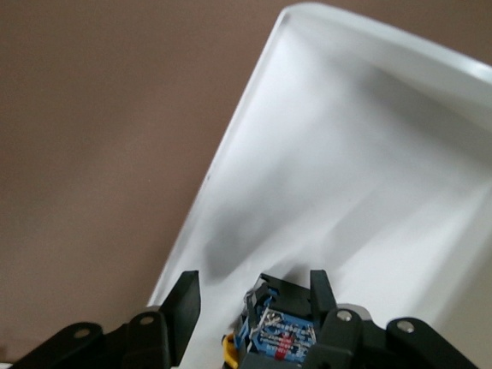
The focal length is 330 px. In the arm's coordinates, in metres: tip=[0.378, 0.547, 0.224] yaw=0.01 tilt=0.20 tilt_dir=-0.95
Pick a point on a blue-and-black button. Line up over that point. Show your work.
Blue-and-black button: at (277, 327)
Spot straight below the gripper: (252, 272)
Offset right in the picture ≈ 0.009 m
Offset up in the picture ≈ -0.012 m
Picture right, in the arm's axes = (cos(yaw), sin(yaw)) = (cos(0.01), sin(0.01)) = (1.000, 0.010)
Picture up, in the arm's axes = (-sin(yaw), cos(yaw)) = (-0.010, 1.000)
Move = offset right · picture right + offset up · picture up = 0.009 · (1.000, 0.010) + (-0.012) · (-0.010, 1.000) = (0.009, -0.012) m
Goal = tip + move = (0.378, 0.547) + (0.009, -0.012) = (0.387, 0.535) m
Distance to move = √(0.009² + (-0.012)²) = 0.015 m
Lined up already (within 0.02 m)? 0.015 < 0.02, so yes
